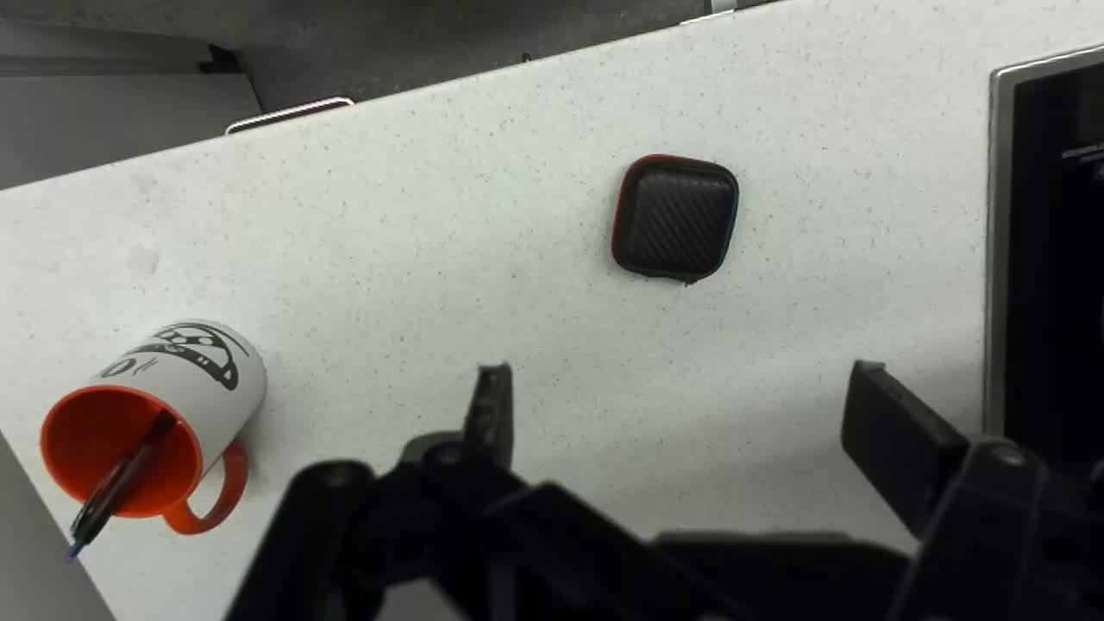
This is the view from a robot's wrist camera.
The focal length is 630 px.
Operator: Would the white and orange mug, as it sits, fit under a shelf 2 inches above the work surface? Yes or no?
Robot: no
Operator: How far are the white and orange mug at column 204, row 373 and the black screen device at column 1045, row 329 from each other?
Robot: That's roughly 21.8 inches.
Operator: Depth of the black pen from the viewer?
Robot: It's about 13.8 inches away.
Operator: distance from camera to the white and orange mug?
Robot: Maybe 14.6 inches.
